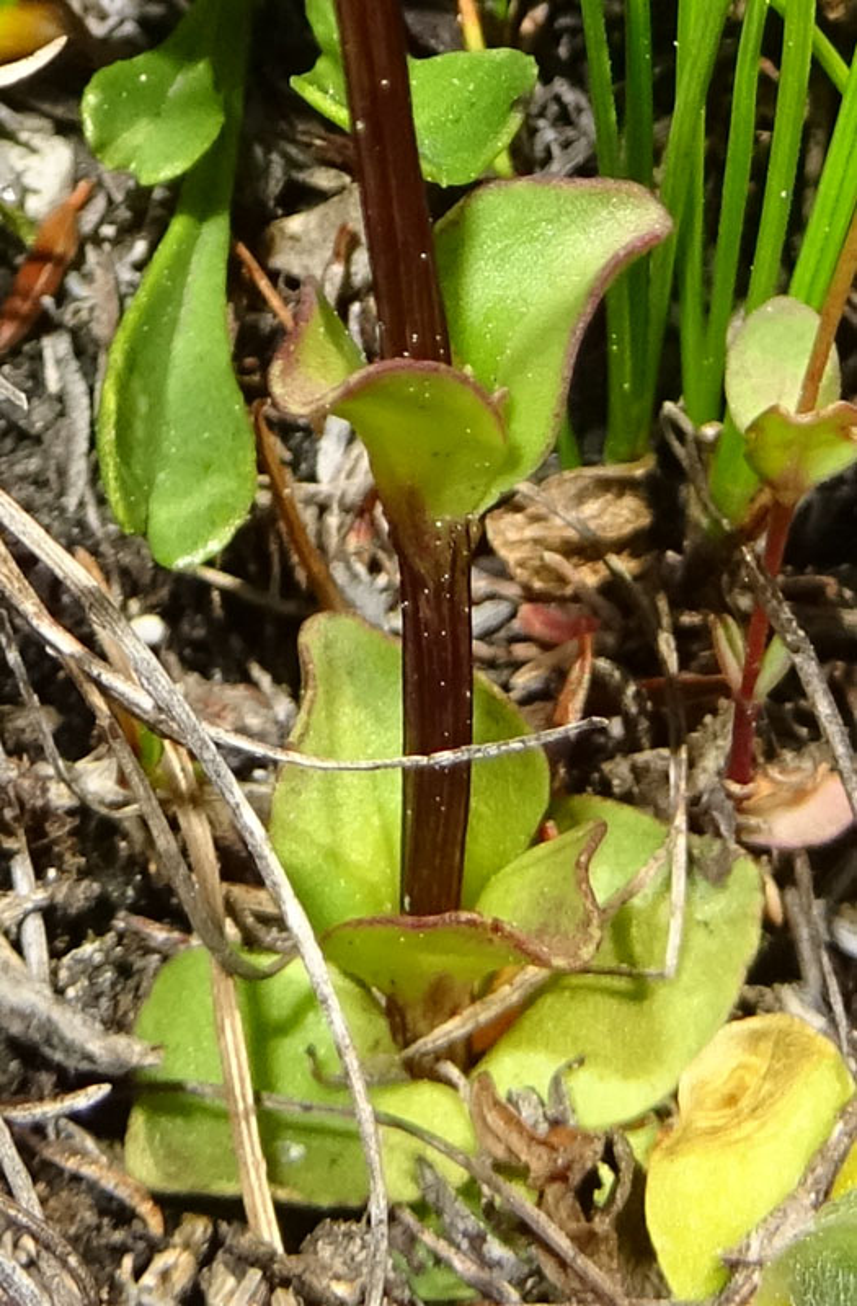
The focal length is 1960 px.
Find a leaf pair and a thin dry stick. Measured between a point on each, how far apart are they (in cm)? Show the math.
Leaf pair: pixel (495, 343), depth: about 10.2 cm
Thin dry stick: pixel (226, 1003), depth: about 11.8 cm
Difference across the image: about 4.0 cm
Depth difference = 11.8 - 10.2 = 1.6 cm
Distance = sqrt(difference across the image^2 + depth difference^2) = sqrt(4.0^2 + 1.6^2) = 4.3 cm
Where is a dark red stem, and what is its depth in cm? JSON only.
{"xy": [756, 652], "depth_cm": 12.1}
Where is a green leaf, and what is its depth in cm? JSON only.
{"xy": [182, 377], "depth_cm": 12.7}
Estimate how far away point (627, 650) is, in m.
0.133
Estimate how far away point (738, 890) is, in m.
0.121
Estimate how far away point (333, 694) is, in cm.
12.1
